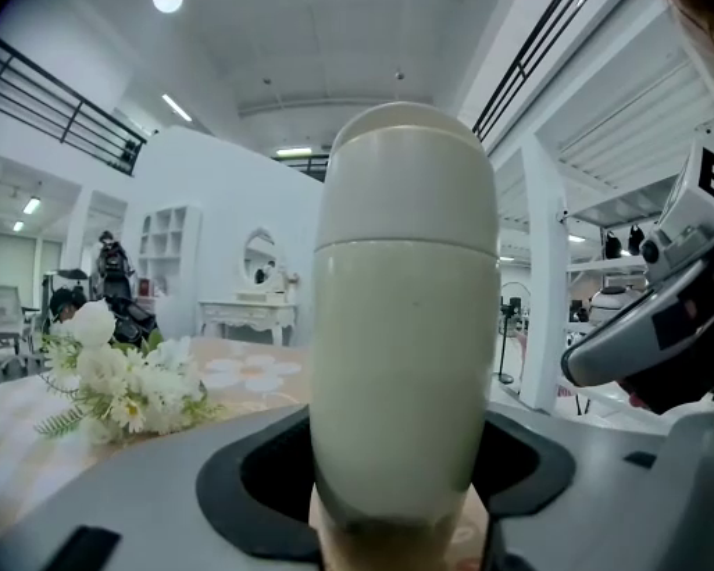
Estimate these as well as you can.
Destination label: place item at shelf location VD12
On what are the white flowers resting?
On a patterned tablecloth.
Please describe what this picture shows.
The picture shows a wide-angle view from a gripper in a large white room, with a pale, rounded container upright in front of the camera and a bunch of white flowers lying on a patterned cloth to the left.
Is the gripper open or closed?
The gripper is partly open, with its jaws positioned on either side of an object.
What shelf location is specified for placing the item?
The specified shelf location is VD12.
What's farther from the viewpoint: the spot at (267, 193) or the spot at (259, 373)?
Farther: the spot at (267, 193)
What distance separates the rounded lid at (404, 175) from the camera? Answer in feet.
Around 0.2 ft.
